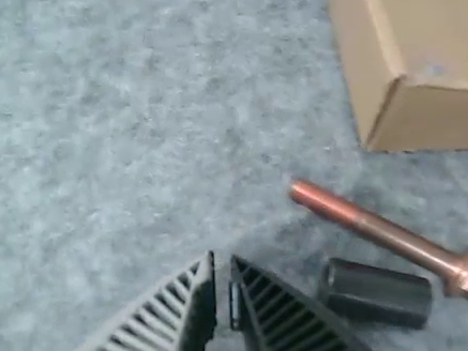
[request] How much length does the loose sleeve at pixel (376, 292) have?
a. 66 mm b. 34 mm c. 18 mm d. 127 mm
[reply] b
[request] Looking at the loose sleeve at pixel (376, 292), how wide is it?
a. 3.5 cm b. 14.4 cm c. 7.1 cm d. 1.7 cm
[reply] d
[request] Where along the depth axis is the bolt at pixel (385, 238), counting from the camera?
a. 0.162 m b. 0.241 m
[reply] a
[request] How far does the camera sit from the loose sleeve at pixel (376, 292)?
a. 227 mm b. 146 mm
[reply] b
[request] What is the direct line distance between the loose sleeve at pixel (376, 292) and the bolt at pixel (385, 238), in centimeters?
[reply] 2.2 cm
